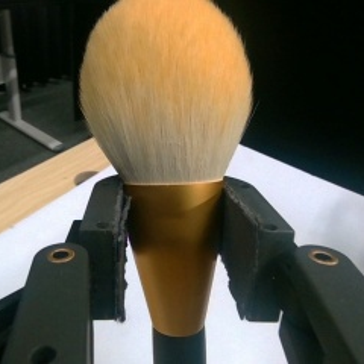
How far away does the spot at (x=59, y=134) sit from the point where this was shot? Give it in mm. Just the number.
1774
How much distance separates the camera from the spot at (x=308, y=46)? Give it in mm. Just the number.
655
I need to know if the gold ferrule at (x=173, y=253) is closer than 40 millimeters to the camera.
No.
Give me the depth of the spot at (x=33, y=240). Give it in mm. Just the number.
341
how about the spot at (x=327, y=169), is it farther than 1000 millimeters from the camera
No.
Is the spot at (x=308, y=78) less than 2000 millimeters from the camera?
Yes.
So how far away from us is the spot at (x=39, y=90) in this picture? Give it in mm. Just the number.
2166
